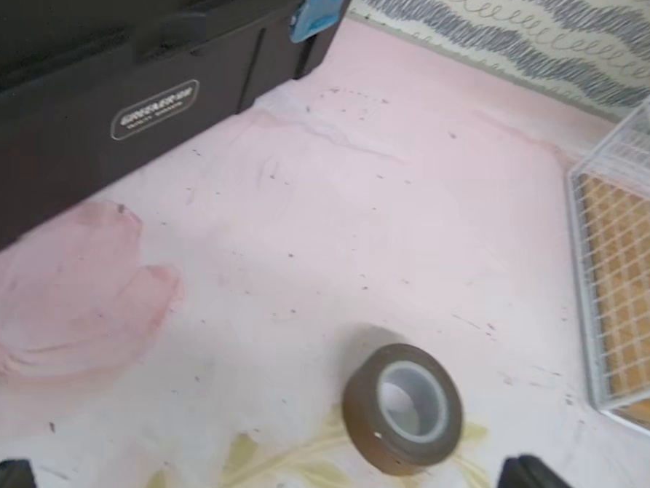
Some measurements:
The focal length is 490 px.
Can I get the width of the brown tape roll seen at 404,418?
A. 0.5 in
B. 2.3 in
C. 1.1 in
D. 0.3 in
B
